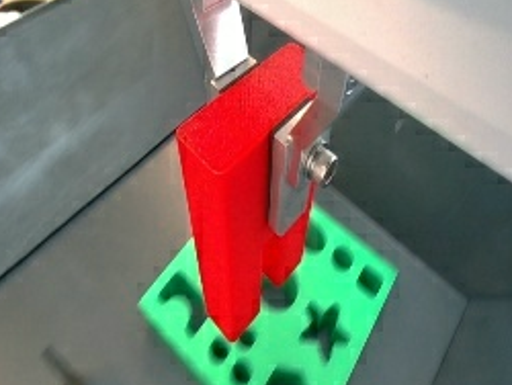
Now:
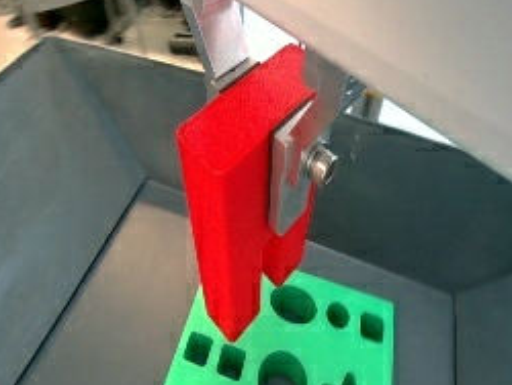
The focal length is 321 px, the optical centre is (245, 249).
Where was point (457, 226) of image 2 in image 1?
[485, 228]
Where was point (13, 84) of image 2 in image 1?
out of view
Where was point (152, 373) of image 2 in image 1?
[181, 242]
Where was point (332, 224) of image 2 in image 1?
[367, 187]
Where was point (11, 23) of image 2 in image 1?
out of view
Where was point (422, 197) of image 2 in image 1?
[456, 187]
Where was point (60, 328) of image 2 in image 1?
[124, 182]
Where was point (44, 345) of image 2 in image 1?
[110, 188]
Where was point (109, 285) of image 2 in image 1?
[167, 165]
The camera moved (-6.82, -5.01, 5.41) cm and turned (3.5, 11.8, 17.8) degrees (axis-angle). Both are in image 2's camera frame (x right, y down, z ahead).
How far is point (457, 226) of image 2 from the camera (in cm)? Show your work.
In image 1: (485, 228)
Lens distortion: small
With the camera's turn undone = (485, 228) rotated by (-3.5, -11.8, -17.8) degrees = (382, 194)
Parallax in x = 382 − 457 = -75 px
Pixels from centre = 382 − 245 = 137 px
Depth = (focal length × move right − pixels from centre × move ahead) / parallax = (321 × (-6.82) − 137 × 5.41) / (-75) = (-2189.22 − 741.17) / (-75) = -2930.39 / (-75) = 39.1 cm
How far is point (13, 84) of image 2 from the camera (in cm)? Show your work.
In image 1: out of view, so can't triangulate
Depth by eye ≈ 42.5 cm
